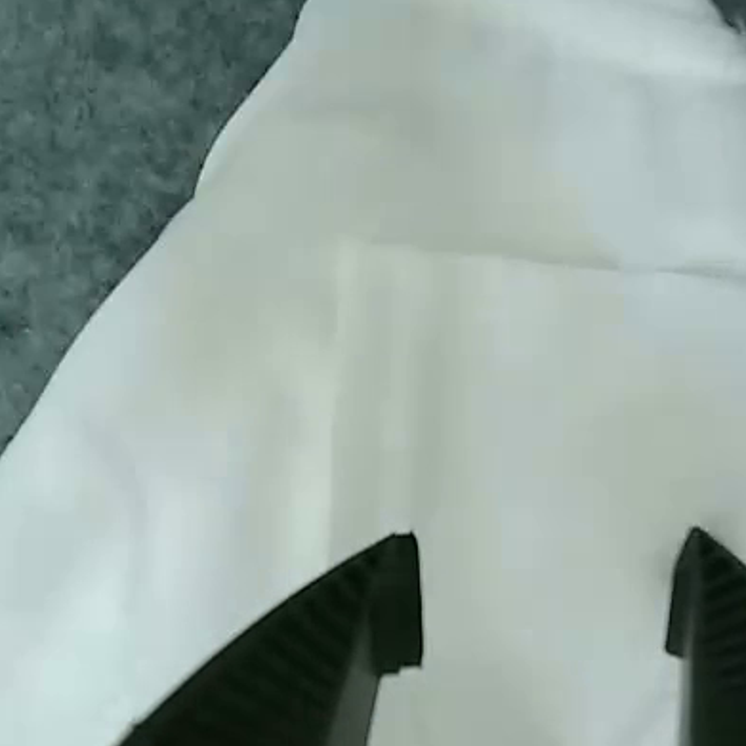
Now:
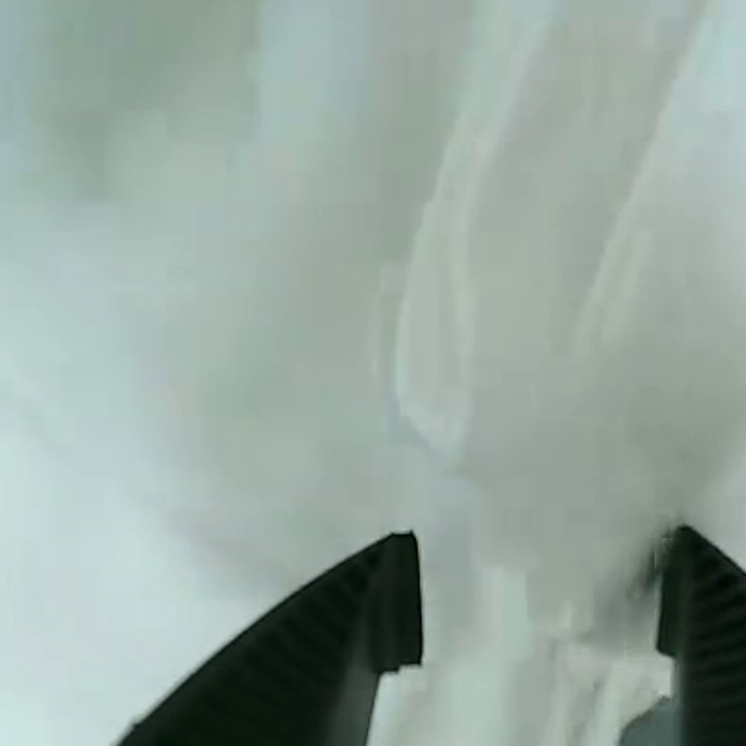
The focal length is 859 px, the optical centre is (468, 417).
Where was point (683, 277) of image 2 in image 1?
[476, 644]
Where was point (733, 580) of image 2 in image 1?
on the gripper
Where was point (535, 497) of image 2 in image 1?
out of view
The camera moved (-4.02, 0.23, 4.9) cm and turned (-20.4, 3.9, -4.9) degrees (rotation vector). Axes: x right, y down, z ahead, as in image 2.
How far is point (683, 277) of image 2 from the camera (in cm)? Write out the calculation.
In image 1: (476, 644)
Lens distortion: small
Without the rotation = (476, 644) rotated by (20.4, -3.9, 4.9) degrees = (412, 331)
Shift in x = 412 - 683 = -271 px
Pixels from centre = 412 - 468 = -56 px
Depth = (focal length * move right - pixels from centre * move ahead) / shift = (859 * (-4.02) - (-56) * 4.9) / (-271) = (-3453.18 - (-274.4)) / (-271) = -3178.78 / (-271) = 11.7 cm
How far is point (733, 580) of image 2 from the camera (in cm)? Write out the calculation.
In image 1: it moves with the camera, so can't triangulate
Depth by eye: about 11.5 cm
